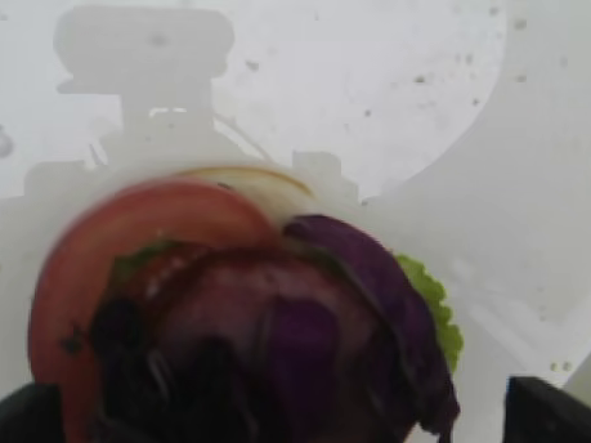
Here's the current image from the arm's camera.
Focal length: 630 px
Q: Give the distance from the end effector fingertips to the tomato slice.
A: 4.9 cm
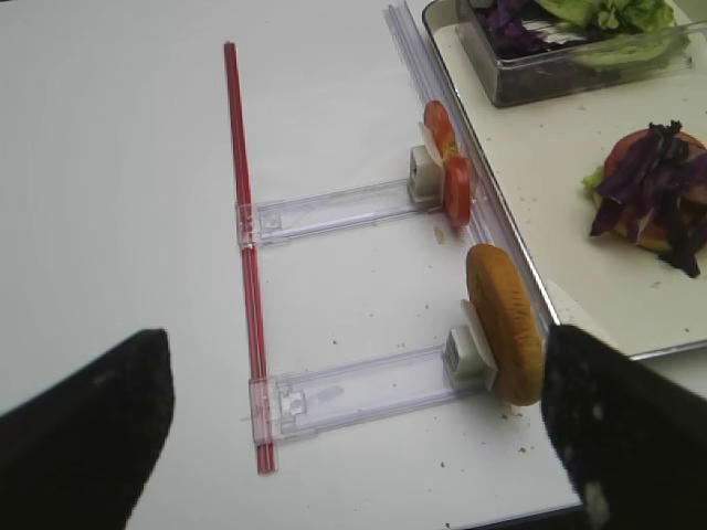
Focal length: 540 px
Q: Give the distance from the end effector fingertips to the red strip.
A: 28.4 cm
